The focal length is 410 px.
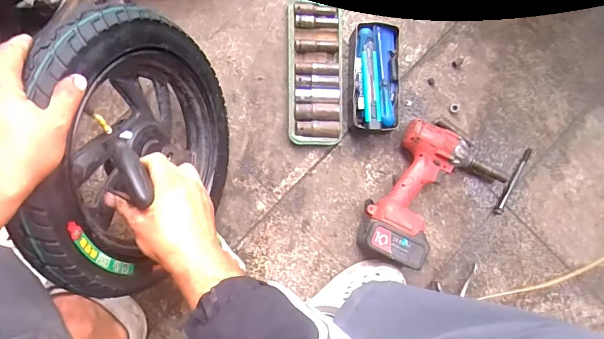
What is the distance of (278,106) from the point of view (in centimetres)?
75.3

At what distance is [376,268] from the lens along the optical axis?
0.696 metres

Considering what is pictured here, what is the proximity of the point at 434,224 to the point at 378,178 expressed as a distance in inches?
5.28

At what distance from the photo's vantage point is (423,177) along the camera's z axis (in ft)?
2.373

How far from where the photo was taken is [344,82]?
2.563ft

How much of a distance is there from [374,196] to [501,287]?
0.287 metres

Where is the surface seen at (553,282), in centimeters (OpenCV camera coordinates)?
(47.0, 21.1, 76.7)

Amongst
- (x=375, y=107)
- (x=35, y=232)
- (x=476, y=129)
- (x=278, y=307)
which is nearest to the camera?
(x=278, y=307)

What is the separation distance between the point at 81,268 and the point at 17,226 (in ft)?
0.263

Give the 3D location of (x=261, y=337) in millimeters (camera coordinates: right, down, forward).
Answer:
(-33, 136, 332)

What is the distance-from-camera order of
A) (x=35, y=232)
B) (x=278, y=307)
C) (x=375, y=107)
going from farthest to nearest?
1. (x=375, y=107)
2. (x=35, y=232)
3. (x=278, y=307)

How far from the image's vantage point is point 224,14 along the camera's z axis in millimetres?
760

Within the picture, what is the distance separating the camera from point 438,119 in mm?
769

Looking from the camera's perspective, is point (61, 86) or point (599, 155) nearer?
point (61, 86)

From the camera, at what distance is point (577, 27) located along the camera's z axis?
0.784 m

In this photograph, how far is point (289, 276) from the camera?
728 millimetres

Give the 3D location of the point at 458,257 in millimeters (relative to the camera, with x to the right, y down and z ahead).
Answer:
(289, 163, 758)

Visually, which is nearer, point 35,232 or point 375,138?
point 35,232

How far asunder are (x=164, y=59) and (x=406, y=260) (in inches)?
18.76

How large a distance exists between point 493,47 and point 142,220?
2.332ft

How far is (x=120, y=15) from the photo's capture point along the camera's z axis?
1.513 feet

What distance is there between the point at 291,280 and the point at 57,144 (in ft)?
1.537

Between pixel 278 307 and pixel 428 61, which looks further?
pixel 428 61
